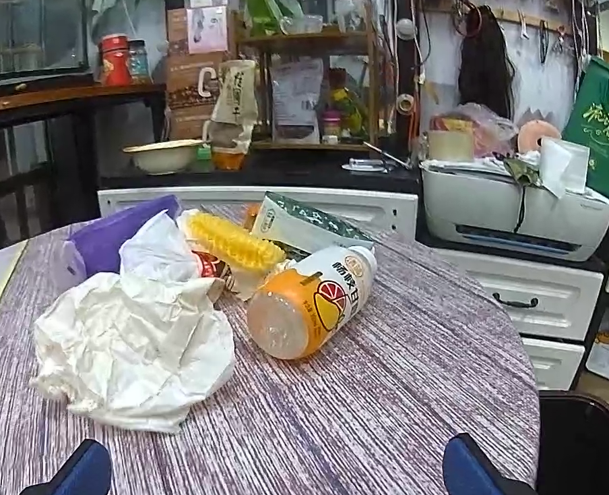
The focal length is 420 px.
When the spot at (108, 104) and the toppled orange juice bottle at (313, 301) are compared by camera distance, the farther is the spot at (108, 104).
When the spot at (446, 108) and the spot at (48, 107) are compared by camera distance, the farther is the spot at (446, 108).
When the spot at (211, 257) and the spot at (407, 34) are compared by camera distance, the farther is the spot at (407, 34).
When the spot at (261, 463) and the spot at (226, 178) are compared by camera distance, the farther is the spot at (226, 178).
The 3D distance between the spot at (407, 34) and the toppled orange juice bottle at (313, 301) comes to 99.3 centimeters.
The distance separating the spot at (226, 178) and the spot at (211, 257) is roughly 57.0 centimeters.
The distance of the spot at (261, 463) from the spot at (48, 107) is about 103.0 centimeters.
